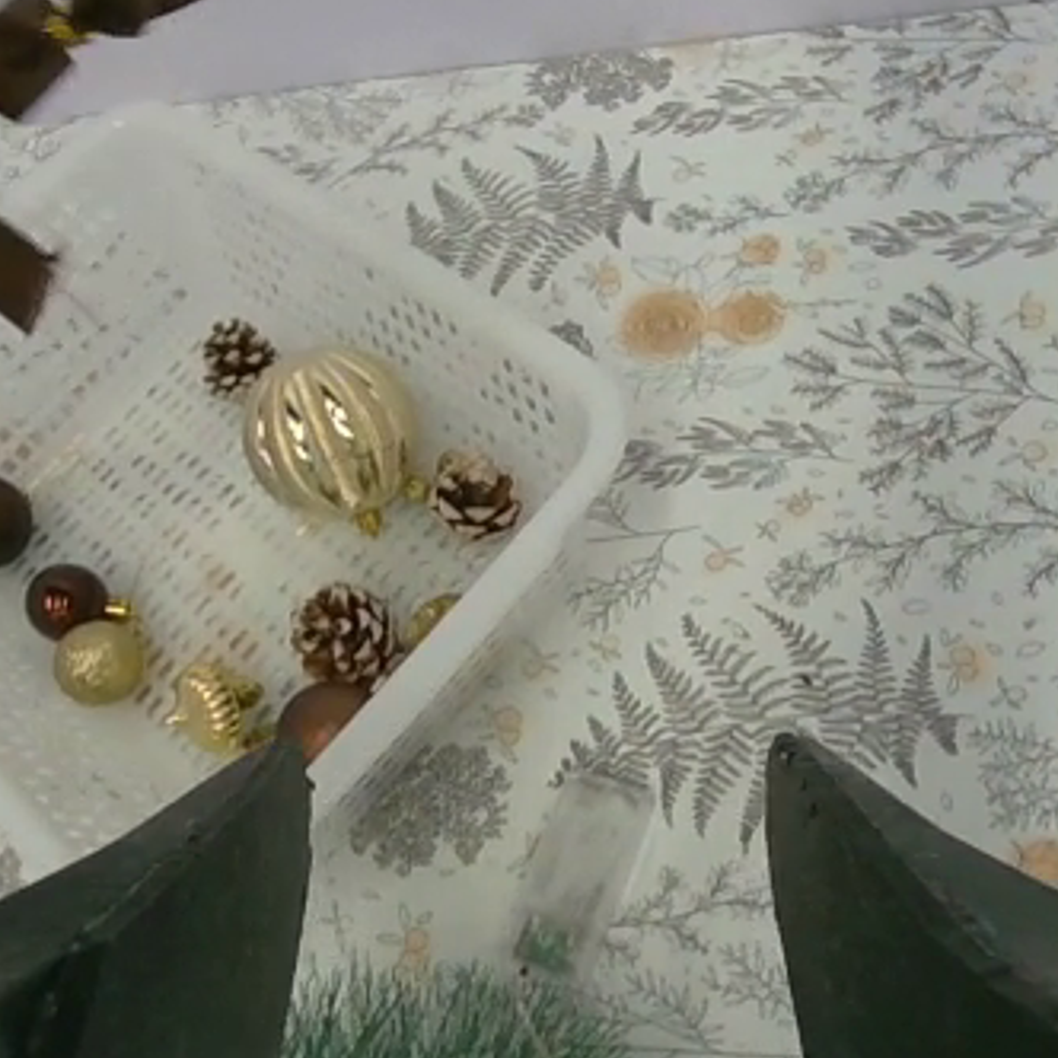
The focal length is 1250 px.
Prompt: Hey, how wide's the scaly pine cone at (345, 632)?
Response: 4.1 centimetres

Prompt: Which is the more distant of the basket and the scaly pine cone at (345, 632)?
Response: The basket

